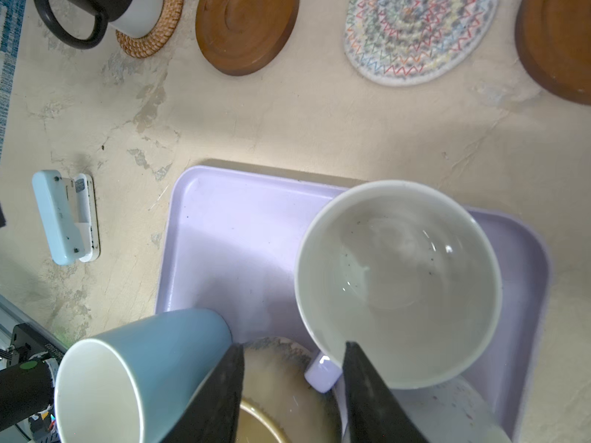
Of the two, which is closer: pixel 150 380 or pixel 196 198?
pixel 150 380

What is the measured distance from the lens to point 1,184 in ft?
1.33

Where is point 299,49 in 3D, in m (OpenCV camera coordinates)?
(0.003, -0.146, 0.224)

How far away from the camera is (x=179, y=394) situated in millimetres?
167

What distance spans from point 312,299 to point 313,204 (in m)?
0.10

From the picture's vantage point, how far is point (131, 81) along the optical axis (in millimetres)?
301

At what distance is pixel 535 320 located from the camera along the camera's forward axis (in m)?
0.15

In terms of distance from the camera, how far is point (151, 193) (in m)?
0.29

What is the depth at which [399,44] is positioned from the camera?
0.19 m

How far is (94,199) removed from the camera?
320mm

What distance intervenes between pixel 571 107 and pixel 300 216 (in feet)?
0.63

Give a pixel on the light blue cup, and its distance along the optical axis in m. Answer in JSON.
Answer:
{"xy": [143, 368], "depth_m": 0.151}

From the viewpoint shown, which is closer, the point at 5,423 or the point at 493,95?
the point at 493,95

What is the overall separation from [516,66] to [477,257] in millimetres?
150

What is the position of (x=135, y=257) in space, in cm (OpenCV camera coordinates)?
(-19.0, 3.9, 29.4)

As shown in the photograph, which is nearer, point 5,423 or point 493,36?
point 493,36

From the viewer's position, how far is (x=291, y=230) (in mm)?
222

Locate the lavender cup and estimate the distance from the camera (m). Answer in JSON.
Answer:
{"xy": [398, 283], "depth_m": 0.190}

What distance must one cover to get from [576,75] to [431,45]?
8.6 cm
